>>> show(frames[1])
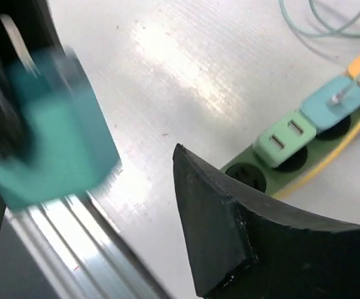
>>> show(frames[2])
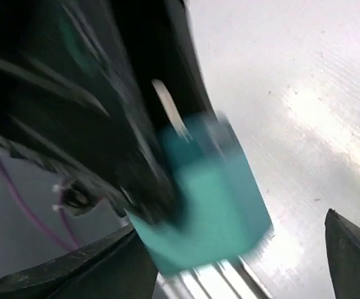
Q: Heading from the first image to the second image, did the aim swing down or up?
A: up
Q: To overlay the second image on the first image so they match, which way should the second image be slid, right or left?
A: left
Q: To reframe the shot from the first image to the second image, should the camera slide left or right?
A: left
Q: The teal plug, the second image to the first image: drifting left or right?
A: left
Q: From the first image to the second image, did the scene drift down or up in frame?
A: down
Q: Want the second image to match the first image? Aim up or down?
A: down
